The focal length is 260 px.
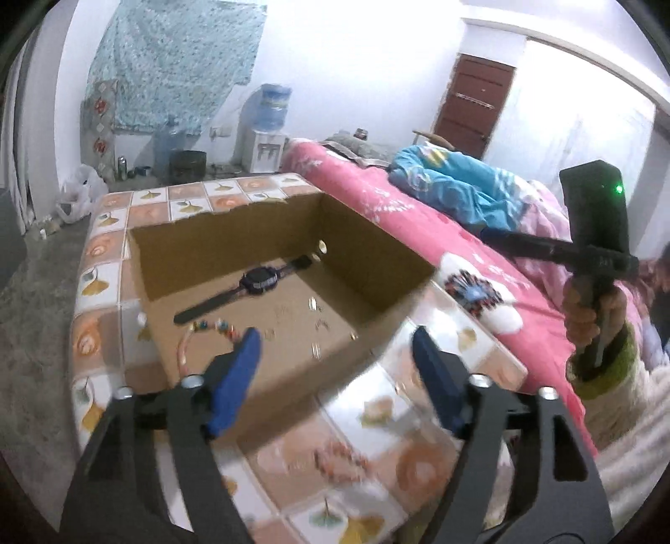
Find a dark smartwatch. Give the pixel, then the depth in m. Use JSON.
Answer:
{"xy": [259, 281], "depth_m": 0.336}

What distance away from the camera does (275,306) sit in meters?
0.33

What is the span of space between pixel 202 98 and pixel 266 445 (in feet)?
6.83

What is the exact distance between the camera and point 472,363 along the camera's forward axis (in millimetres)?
317

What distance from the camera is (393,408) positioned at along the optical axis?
0.25 m

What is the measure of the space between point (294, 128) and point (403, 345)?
2117mm

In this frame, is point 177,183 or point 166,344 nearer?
point 166,344

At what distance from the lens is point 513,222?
0.62m

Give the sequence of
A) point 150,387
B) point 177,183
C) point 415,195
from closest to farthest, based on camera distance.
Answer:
point 150,387 < point 415,195 < point 177,183

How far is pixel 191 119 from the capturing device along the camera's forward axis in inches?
58.09

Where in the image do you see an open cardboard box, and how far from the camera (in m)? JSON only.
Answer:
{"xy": [369, 250], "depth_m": 0.358}

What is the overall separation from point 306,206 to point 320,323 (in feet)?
0.57

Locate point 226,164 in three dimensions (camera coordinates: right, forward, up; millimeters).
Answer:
(-917, 1891, 849)

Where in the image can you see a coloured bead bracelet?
(210, 325)

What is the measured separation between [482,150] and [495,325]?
271.7 cm

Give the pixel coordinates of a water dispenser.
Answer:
[268,129]

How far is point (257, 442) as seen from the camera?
0.19 meters

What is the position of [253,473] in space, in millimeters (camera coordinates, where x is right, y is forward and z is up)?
(-73, 164, -183)

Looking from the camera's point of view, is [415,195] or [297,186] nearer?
[297,186]

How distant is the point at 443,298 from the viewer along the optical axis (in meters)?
0.41

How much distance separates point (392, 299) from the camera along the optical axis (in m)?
0.35

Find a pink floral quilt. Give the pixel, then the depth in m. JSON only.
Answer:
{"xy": [418, 218], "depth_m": 0.633}
